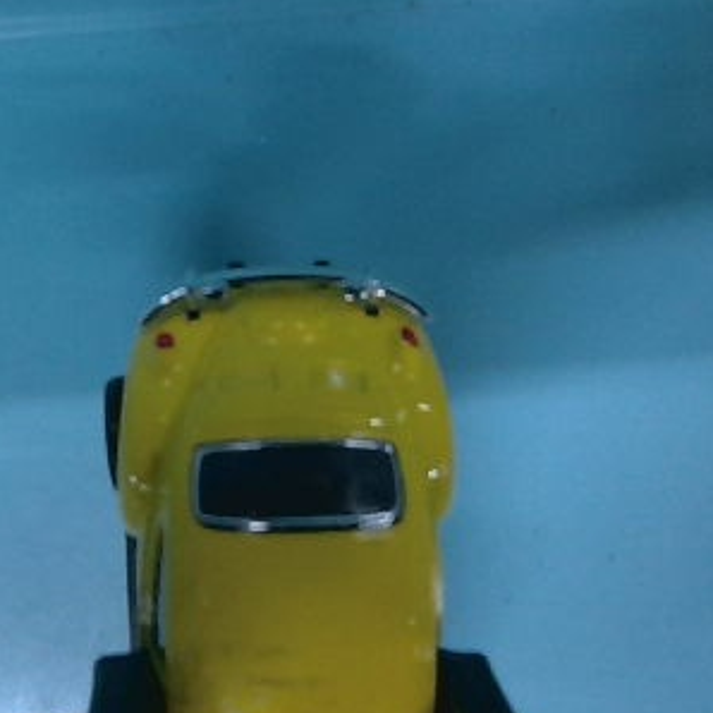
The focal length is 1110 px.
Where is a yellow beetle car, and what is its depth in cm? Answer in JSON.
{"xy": [281, 431], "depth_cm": 14.1}
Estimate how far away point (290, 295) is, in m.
0.150
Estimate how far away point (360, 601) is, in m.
0.139
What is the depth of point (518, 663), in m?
0.218
